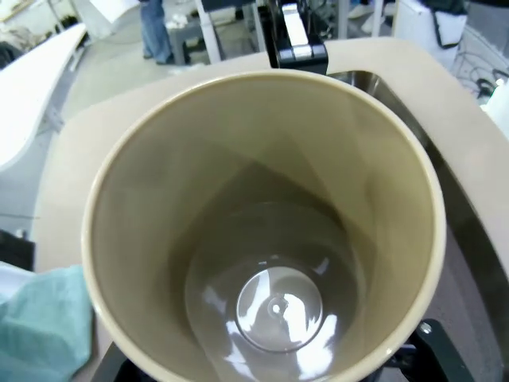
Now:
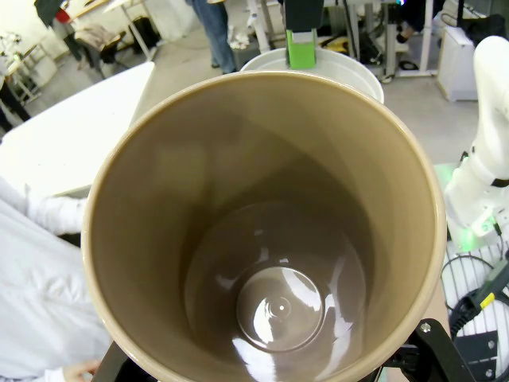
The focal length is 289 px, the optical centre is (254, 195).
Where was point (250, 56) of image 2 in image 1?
[189, 36]
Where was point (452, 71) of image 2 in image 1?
[408, 39]
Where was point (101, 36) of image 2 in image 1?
[26, 38]
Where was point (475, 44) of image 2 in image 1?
[432, 11]
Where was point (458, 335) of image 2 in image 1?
out of view
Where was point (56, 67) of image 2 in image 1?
out of view
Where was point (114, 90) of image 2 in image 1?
[35, 59]
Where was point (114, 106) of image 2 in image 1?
[34, 73]
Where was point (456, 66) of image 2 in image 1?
[412, 34]
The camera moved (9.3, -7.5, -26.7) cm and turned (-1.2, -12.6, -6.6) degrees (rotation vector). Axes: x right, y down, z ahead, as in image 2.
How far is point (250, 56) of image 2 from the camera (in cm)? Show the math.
Match in image 1: (189, 36)
Lens distortion: too large to triangulate
Depth: about 187.0 cm
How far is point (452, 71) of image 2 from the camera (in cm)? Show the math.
Match in image 1: (408, 39)
Lens distortion: too large to triangulate
Depth: about 149.9 cm
